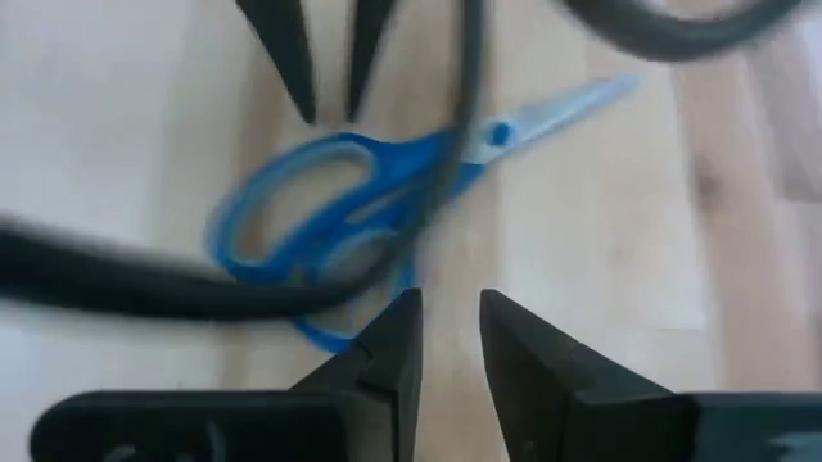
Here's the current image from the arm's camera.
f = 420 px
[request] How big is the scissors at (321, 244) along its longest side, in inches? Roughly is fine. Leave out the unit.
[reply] 4
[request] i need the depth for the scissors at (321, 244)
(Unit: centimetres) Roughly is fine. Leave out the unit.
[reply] 15
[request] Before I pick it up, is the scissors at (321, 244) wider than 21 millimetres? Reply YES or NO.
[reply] YES
